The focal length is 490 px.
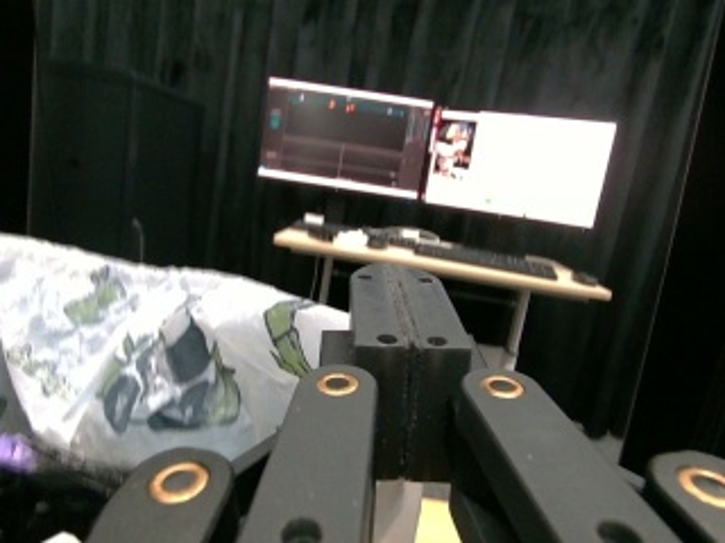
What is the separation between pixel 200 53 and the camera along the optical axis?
6.605ft

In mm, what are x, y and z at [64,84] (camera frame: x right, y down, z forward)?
(-867, -545, 1397)

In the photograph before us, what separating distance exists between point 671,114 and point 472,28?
0.825 meters

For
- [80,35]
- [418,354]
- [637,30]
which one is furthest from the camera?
[80,35]

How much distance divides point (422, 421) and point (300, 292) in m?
2.037

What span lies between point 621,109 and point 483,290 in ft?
2.892

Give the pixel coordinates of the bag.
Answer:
(96,329)

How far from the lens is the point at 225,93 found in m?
2.030

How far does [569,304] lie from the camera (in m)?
2.024

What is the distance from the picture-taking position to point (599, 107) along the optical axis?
6.321ft

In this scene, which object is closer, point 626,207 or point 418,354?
point 418,354

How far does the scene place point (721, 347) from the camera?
1.123 metres

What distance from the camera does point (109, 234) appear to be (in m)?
1.484

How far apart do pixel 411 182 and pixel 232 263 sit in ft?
2.906

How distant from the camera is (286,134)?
1.784 meters

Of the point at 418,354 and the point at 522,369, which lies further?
the point at 522,369

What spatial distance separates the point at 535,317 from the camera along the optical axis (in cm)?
204.5

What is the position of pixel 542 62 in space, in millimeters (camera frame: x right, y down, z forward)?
(697, -812, 1918)
